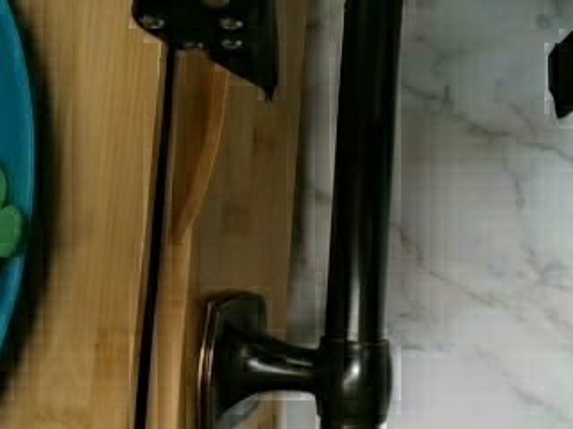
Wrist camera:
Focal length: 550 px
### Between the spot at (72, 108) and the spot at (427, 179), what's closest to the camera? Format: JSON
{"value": "spot at (72, 108)"}

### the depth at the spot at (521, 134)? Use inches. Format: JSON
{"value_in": 10.3}

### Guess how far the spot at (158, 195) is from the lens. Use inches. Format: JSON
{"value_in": 7.4}

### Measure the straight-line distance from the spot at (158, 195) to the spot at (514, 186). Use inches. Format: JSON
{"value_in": 6.7}

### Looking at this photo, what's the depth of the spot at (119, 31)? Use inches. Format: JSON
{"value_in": 7.4}

